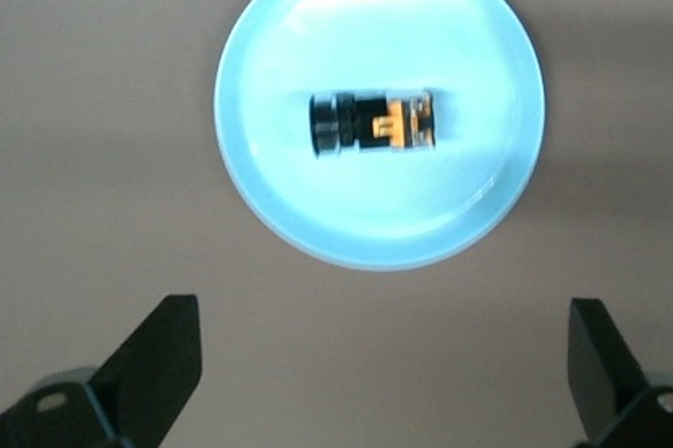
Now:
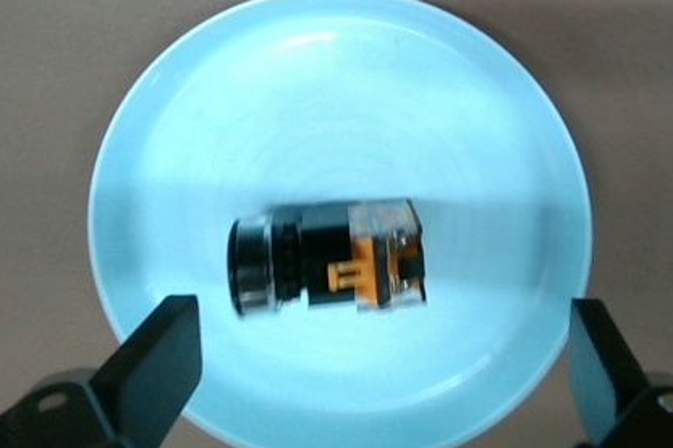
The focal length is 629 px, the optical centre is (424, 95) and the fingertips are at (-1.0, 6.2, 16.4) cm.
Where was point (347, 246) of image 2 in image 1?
[385, 107]
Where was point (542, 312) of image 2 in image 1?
[511, 167]
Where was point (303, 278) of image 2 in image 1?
[357, 129]
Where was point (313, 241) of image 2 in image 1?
[362, 107]
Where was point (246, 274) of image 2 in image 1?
[321, 127]
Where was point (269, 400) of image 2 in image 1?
[333, 220]
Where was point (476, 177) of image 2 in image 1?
[470, 73]
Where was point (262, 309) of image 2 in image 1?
[331, 152]
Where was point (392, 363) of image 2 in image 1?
[413, 195]
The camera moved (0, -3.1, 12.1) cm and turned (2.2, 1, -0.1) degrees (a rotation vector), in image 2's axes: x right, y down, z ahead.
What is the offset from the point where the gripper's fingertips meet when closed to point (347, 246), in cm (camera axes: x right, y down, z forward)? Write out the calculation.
Match in image 1: (385, 107)
Lens distortion: small
Without the rotation = (385, 107) rotated by (-2.2, -1, 0.1) degrees = (374, 131)
Parallax in y = 131 − 246 = -115 px
Pixels from centre = 131 − 95 = 36 px
Depth = (focal length × move down − pixels from centre × move ahead) ÷ parallax = (629 × (-3.1) − 36 × 12.1) ÷ (-115) = (-1949.9 − 435.6) ÷ (-115) = -2385.5 ÷ (-115) = 20.7 cm
Right of the camera = (x − centre x) × depth ÷ focal length = (347 − 424) × 20.7 ÷ 629 = -2.5 cm
Down from the camera = (y − centre y) × depth ÷ focal length = (246 − 95) × 20.7 ÷ 629 = 5.0 cm
Offset = (right, down, depth) − fingertips = (-2.5, 5.0, 20.7) − (-1.0, 6.2, 16.4) = (-1.5, -1.2, 4.3) cm
Between the fingers? no
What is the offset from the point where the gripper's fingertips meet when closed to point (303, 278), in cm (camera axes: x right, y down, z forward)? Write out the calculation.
Match in image 1: (357, 129)
Lens distortion: small
Without the rotation = (357, 129) rotated by (-2.2, -1, 0.1) degrees = (346, 153)
Parallax in y = 153 − 278 = -125 px
Pixels from centre = 153 − 95 = 58 px
Depth = (focal length × move down − pixels from centre × move ahead) ÷ parallax = (629 × (-3.1) − 58 × 12.1) ÷ (-125) = (-1949.9 − 701.8) ÷ (-125) = -2651.7 ÷ (-125) = 21.2 cm
Right of the camera = (x − centre x) × depth ÷ focal length = (303 − 424) × 21.2 ÷ 629 = -4.1 cm
Down from the camera = (y − centre y) × depth ÷ focal length = (278 − 95) × 21.2 ÷ 629 = 6.2 cm
Offset = (right, down, depth) − fingertips = (-4.1, 6.2, 21.2) − (-1.0, 6.2, 16.4) = (-3.1, 0.0, 4.8) cm
Between the fingers? no
